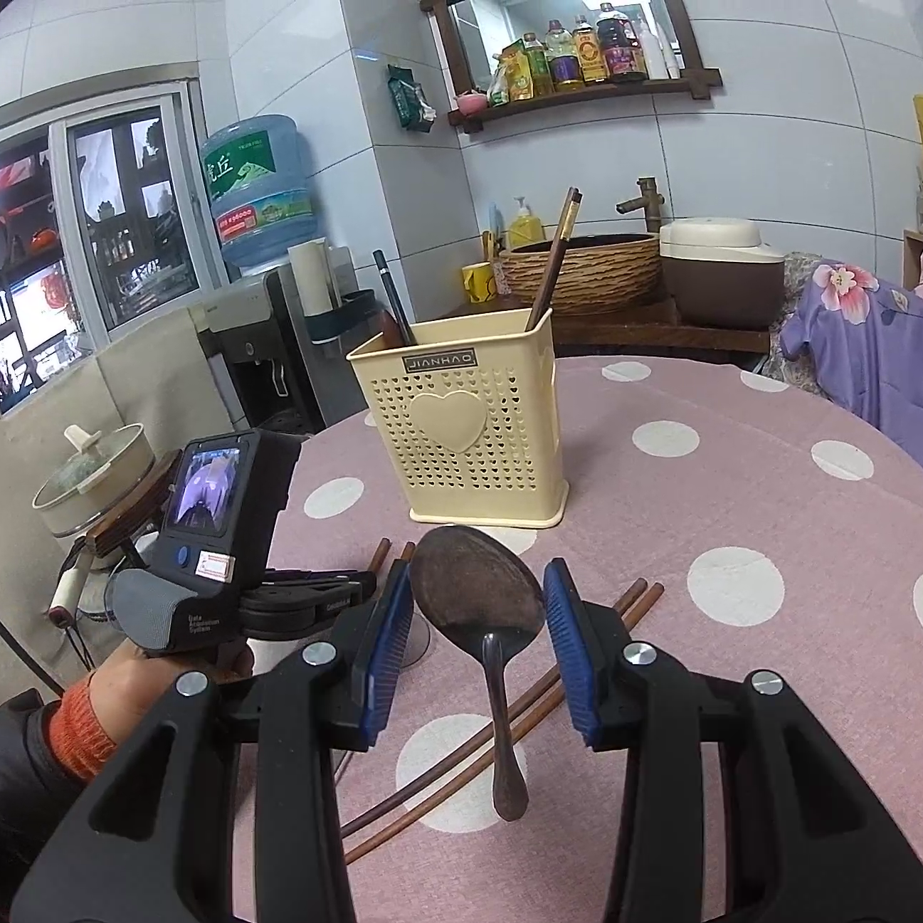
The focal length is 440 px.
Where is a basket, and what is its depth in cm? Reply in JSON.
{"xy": [465, 406], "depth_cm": 29.3}
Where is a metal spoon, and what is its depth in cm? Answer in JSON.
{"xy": [477, 592], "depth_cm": 11.4}
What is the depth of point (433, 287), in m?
1.07
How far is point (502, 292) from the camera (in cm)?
115.1
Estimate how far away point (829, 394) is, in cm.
54.7
